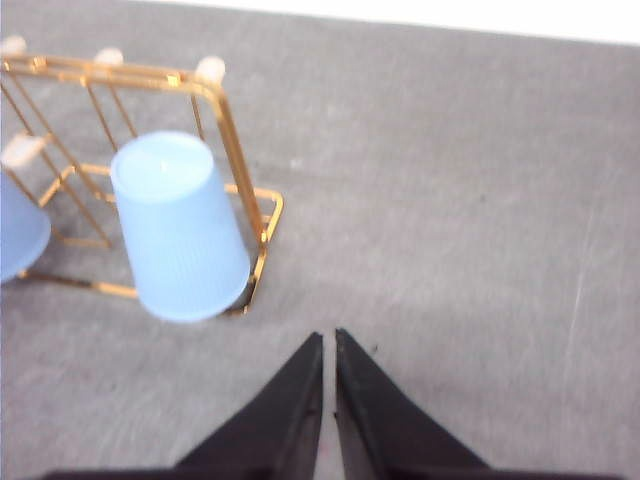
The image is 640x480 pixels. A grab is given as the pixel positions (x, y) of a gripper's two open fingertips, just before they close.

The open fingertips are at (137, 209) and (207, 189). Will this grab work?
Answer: No

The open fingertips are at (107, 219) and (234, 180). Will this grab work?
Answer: Yes

